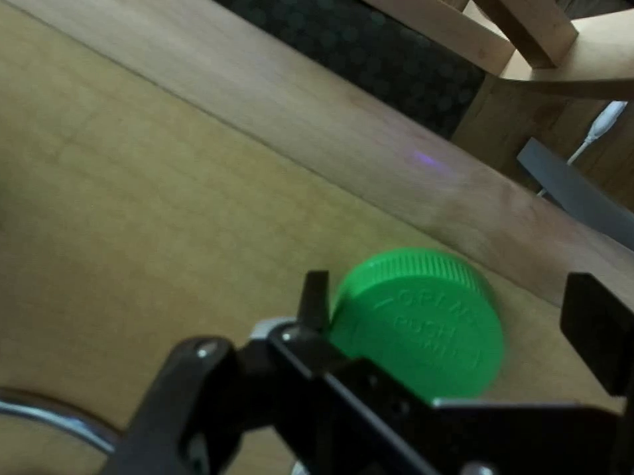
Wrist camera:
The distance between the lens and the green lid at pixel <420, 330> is 15.7 centimeters.
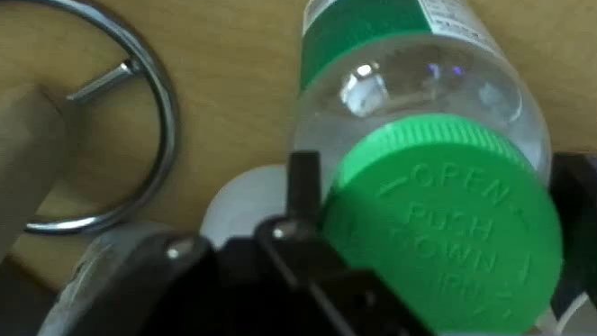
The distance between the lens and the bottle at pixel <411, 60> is 17.5 centimeters.
